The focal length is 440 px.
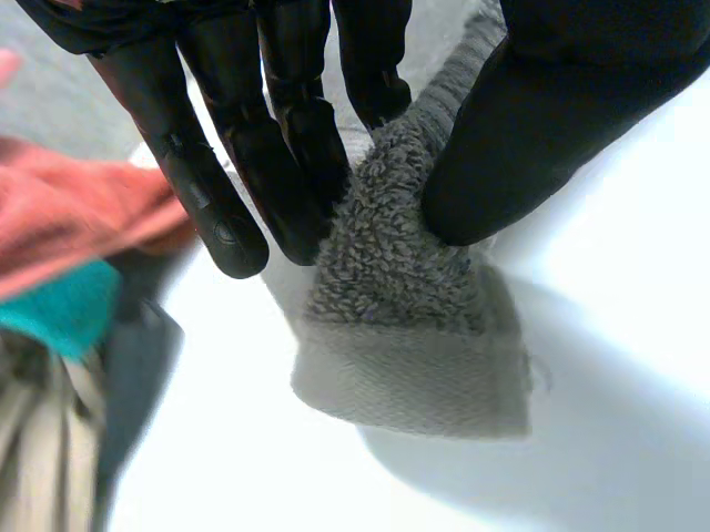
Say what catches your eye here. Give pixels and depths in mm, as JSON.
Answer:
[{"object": "orange cloth", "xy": [78, 222], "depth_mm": 263}]

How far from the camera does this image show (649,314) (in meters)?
0.146

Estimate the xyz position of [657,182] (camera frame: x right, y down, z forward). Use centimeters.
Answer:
(11.5, -3.4, 16.5)

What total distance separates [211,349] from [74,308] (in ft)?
0.260

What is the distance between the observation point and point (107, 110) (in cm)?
60.4

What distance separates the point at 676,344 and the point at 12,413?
0.993 ft

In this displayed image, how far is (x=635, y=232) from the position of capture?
0.161 metres

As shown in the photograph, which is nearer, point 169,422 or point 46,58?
point 169,422

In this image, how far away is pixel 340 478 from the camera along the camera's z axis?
174 mm

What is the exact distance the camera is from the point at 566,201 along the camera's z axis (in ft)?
0.590

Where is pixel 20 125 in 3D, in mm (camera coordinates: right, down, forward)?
(-429, -185, 552)

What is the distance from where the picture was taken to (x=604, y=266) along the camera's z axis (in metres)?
0.161

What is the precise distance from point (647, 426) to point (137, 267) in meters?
0.321

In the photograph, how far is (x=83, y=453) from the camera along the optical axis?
0.236 m

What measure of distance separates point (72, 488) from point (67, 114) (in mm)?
533

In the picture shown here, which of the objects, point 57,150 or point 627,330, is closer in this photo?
point 627,330

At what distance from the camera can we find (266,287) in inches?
10.37

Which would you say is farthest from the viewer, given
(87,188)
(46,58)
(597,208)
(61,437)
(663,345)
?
(46,58)
